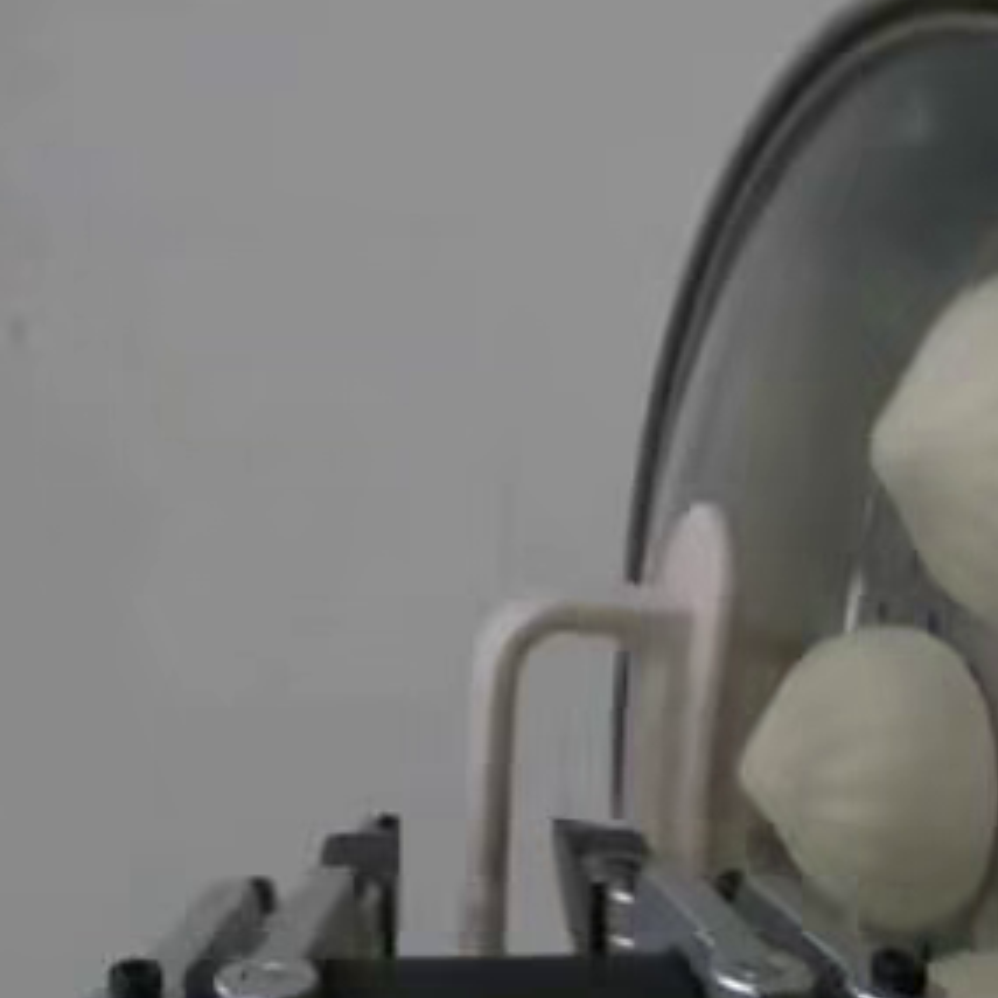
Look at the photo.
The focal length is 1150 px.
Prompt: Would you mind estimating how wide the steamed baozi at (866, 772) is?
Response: 0.058 m

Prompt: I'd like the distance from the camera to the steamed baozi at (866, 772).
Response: 0.279 m

